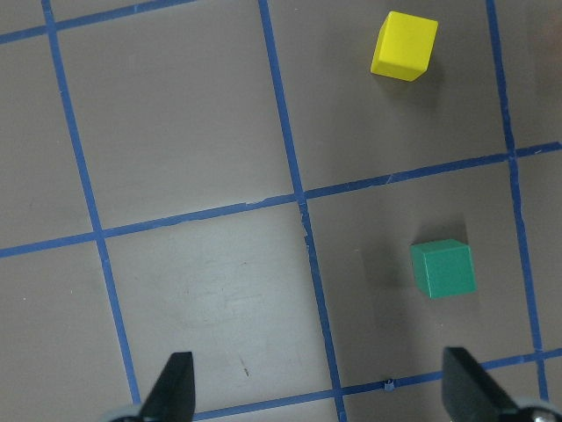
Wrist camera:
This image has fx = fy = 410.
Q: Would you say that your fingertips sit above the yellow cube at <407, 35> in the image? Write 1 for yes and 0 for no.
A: 0
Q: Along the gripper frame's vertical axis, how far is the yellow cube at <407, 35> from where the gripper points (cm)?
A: 20.2 centimetres up
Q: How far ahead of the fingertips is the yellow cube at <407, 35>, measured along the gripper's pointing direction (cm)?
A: 26.3 centimetres
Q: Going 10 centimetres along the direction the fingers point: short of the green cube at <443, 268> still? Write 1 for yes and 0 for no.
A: 1
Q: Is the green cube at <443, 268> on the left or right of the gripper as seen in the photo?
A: right
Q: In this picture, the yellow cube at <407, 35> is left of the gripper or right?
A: right
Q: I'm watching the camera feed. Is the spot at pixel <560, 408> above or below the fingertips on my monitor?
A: below
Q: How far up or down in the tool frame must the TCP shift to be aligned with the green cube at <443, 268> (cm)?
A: 3.0 centimetres down
